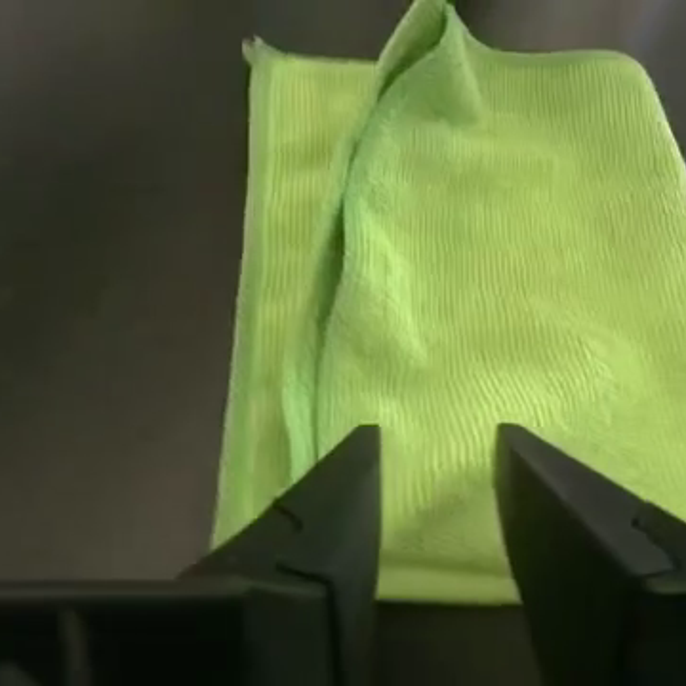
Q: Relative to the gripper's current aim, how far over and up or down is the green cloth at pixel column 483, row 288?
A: 19 mm to the right, then 9 mm up
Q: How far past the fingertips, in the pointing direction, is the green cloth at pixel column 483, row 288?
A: Roughly 83 mm
